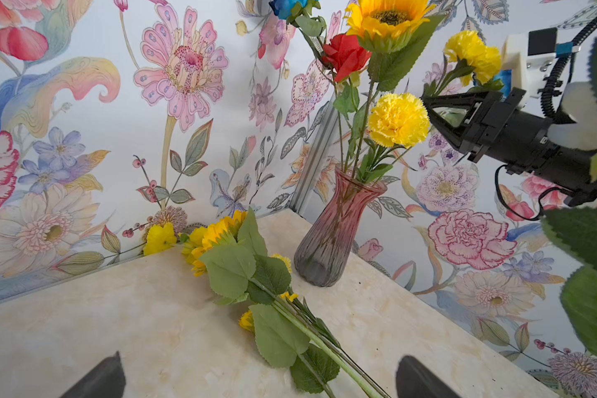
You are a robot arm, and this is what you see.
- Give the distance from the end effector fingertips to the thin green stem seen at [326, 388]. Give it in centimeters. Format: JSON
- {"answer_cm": 31.4}
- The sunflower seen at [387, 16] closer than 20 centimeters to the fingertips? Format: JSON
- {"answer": false}
